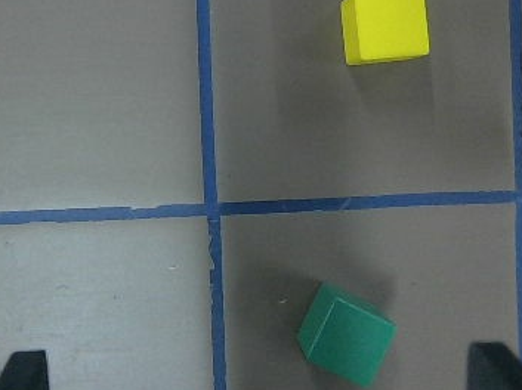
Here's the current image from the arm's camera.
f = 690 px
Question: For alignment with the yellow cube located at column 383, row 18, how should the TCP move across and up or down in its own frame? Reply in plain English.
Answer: 11.4 cm right and 8.9 cm up to line up with the yellow cube located at column 383, row 18.

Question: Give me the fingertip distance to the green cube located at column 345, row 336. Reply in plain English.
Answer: Around 34.6 cm to the green cube located at column 345, row 336.

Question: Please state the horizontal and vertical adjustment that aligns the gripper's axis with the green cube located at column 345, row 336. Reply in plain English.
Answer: Aligning the claw with the green cube located at column 345, row 336 in the gripper frame takes 8.7 cm right and 13.2 cm down.

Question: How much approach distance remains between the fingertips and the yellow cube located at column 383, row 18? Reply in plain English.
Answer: About 33.4 cm.

